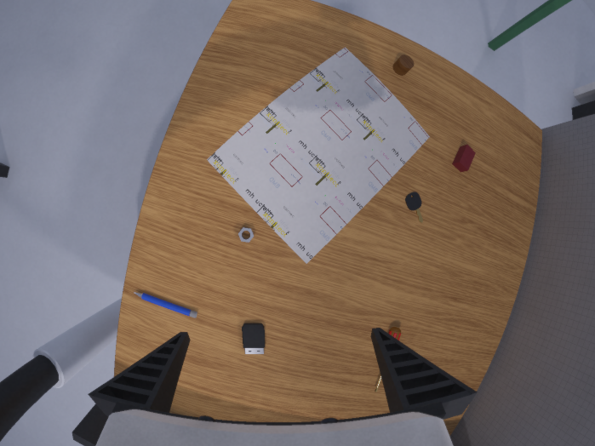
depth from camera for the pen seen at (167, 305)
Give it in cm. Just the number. 36.8
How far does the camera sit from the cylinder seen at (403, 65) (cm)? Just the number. 38.3
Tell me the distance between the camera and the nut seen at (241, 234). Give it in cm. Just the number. 37.8
